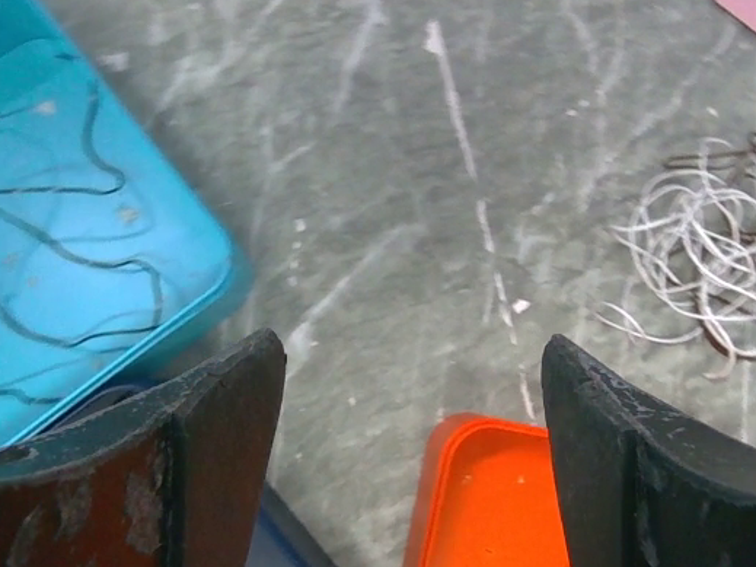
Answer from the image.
Between the orange tray at (487, 547) and the teal tray at (32, 263), the closer to the fingers is the orange tray.
